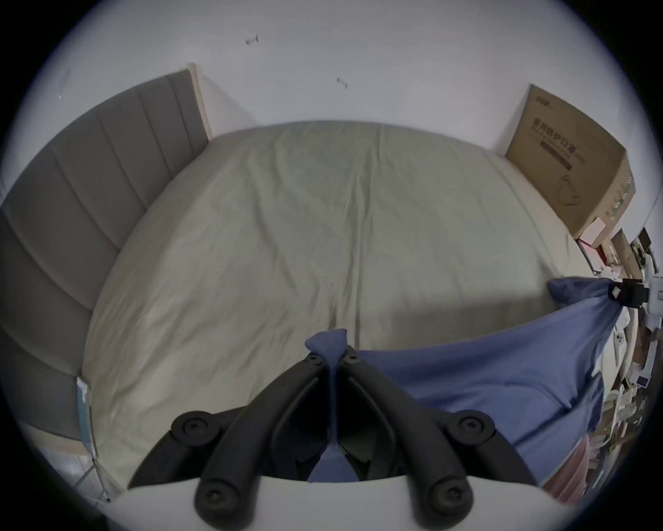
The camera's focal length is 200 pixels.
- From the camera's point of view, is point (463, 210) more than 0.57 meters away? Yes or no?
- No
